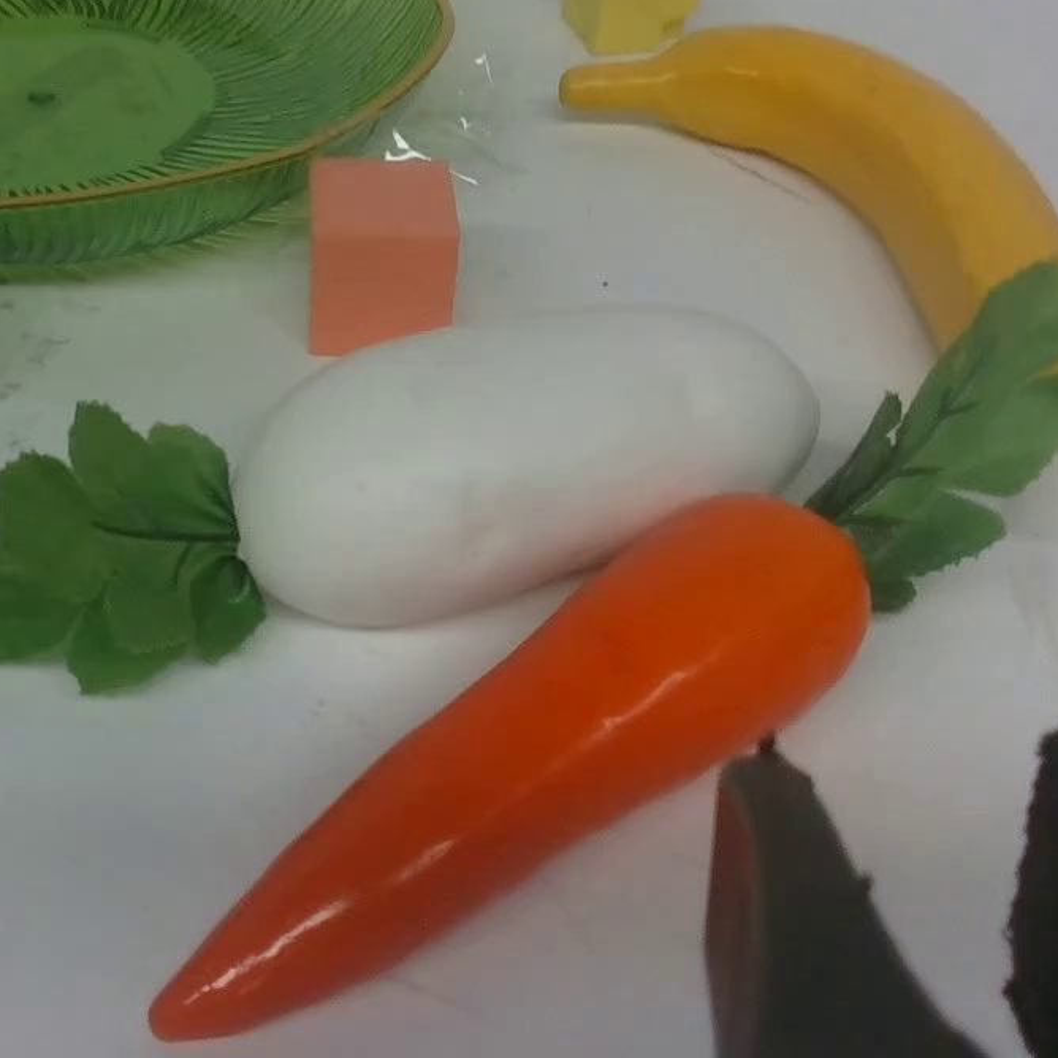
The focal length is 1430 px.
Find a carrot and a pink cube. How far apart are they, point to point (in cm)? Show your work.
Carrot: pixel (699, 643), depth ≈ 24.1 cm
Pink cube: pixel (382, 205), depth ≈ 34.2 cm
Offset in the image plane ≈ 10.8 cm
Depth offset = 34.2 − 24.1 = 10.1 cm
Total distance = √(offset in the image plane² + depth offset²) = √(10.8² + 10.1²) = 14.8 cm
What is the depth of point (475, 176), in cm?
41.7
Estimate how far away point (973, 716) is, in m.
0.279
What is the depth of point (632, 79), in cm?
42.7
